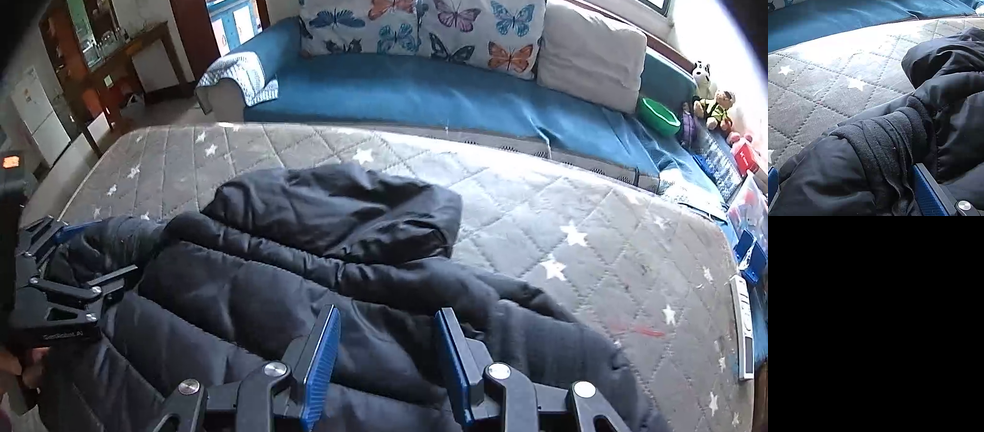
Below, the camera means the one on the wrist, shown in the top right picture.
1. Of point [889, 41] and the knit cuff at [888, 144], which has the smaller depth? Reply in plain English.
the knit cuff at [888, 144]
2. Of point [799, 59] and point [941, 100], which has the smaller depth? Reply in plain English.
point [941, 100]
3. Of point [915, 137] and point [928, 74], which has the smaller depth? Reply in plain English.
point [915, 137]
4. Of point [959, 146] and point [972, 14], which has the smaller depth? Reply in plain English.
point [959, 146]
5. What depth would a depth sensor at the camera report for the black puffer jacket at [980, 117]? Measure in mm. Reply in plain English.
Depth: 143 mm.
